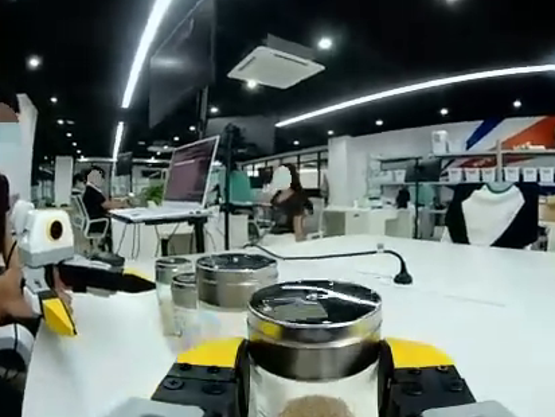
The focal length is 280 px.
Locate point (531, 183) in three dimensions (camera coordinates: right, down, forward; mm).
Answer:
(920, -99, 726)

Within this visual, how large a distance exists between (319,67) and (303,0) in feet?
3.044

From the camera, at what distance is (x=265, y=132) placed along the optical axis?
2205mm

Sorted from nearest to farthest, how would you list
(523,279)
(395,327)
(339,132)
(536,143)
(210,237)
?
(395,327) → (523,279) → (210,237) → (536,143) → (339,132)

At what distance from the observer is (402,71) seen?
3.552m

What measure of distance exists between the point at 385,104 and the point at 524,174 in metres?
2.859

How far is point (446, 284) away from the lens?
45.4 cm

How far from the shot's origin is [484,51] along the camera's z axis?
2509 millimetres

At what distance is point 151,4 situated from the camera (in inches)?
84.85

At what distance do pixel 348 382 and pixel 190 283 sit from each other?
181 mm

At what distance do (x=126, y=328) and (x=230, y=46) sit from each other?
3.675 m

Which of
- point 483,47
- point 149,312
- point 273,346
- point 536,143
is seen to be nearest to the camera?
point 273,346

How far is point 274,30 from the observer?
112.95 inches

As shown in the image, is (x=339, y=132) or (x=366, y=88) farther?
(x=339, y=132)

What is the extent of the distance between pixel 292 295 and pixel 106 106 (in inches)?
229.48

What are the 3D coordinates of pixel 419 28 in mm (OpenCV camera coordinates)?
(1552, -2095, 2473)

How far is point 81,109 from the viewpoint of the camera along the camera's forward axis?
435.3 centimetres

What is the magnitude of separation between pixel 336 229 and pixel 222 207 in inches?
73.29

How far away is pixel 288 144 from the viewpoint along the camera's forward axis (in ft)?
20.309

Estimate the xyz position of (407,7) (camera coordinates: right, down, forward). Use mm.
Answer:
(1257, -2105, 2153)

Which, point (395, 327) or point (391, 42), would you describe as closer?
point (395, 327)

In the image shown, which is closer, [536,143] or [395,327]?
[395,327]

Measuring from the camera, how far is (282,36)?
118.77 inches
